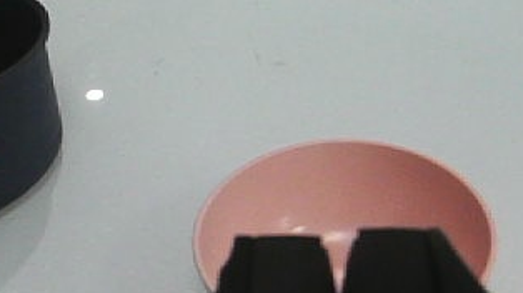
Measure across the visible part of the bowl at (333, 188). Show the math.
Physical span ≈ 13.1 cm
Edge pixels: (198, 217), (487, 210)
Apparent span = √((487 − 198)² + (217 − 210)²) = 289 px
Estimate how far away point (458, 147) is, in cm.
51.7
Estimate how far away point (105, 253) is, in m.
0.44
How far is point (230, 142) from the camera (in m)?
0.53
